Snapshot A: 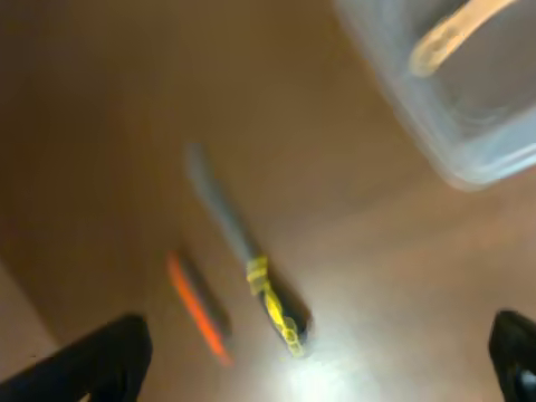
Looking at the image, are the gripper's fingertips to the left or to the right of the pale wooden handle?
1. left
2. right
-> 1
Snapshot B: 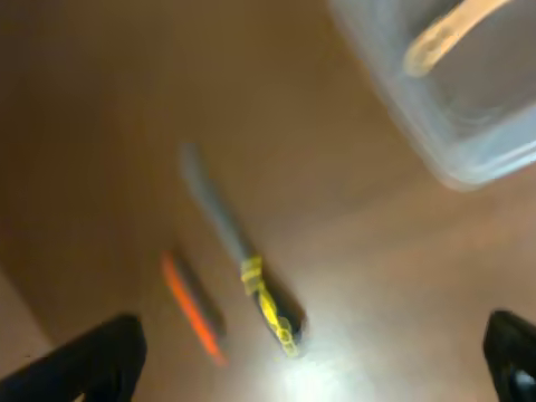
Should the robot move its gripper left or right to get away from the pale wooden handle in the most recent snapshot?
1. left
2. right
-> 1
